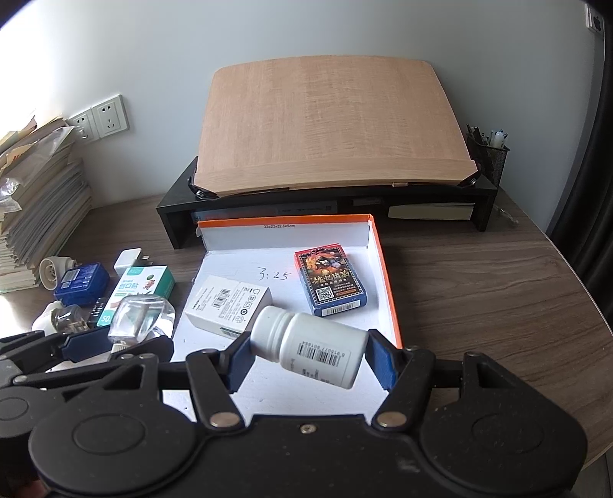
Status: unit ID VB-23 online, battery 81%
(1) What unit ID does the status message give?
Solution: VB-23
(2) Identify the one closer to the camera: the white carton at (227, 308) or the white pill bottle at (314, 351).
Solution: The white pill bottle
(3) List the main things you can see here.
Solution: White bottle, gripper, small boxes, shallow tray, wooden board, black stand, pen holder, paper stack, wall sockets
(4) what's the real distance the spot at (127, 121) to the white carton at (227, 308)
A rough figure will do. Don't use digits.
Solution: Forty-eight centimetres
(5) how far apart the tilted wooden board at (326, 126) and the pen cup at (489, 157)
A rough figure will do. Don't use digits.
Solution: Thirty-three centimetres
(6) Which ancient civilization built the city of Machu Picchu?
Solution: The Inca built Machu Picchu.
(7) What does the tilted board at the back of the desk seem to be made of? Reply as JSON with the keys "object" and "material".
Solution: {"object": "tilted board", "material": "wood"}
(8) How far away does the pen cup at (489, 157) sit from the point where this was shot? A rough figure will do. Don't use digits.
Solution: Forty-three centimetres
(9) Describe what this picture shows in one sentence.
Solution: A black gripper holds a white bottle over a shallow white box on a dark wooden desk, with a tilted board on a black stand behind it and a stack of papers to the left.
